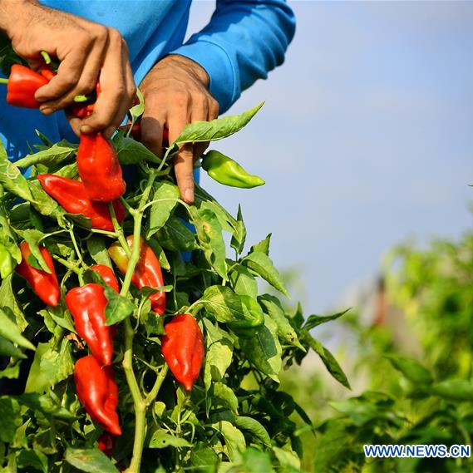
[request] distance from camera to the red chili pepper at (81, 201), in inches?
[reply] approx. 59.5 inches
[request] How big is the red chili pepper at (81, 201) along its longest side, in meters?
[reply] approx. 0.111 meters
